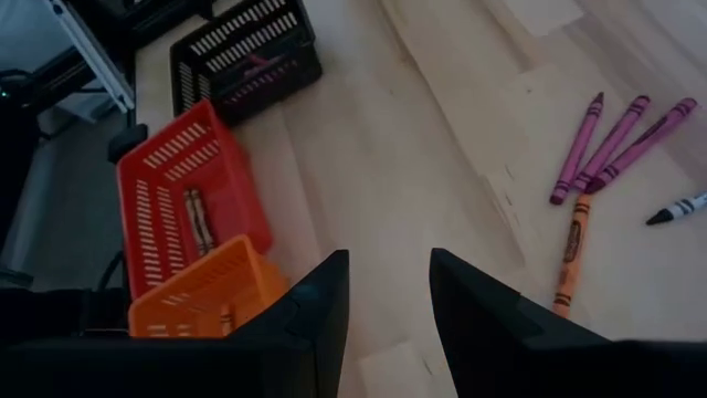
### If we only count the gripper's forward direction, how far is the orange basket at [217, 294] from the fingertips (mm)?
154 mm

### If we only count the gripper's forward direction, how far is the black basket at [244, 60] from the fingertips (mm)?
348 mm

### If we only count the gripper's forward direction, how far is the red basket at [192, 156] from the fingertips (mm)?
260 mm

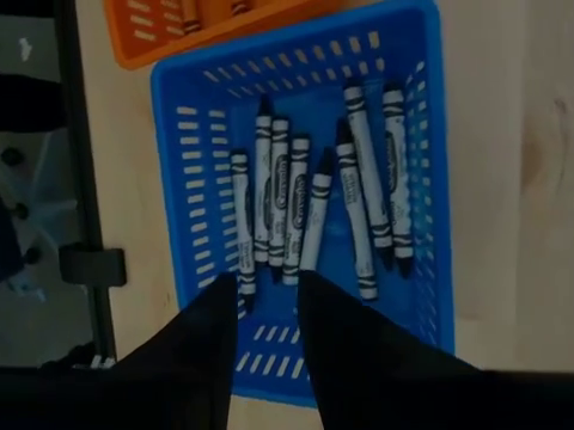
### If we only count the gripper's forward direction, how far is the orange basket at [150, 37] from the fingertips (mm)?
114 mm

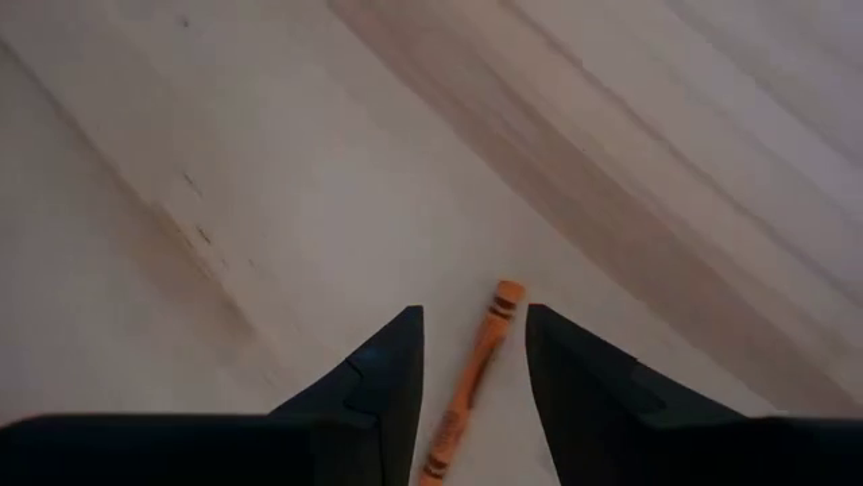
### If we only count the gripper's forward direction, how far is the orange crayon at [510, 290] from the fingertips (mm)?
51 mm

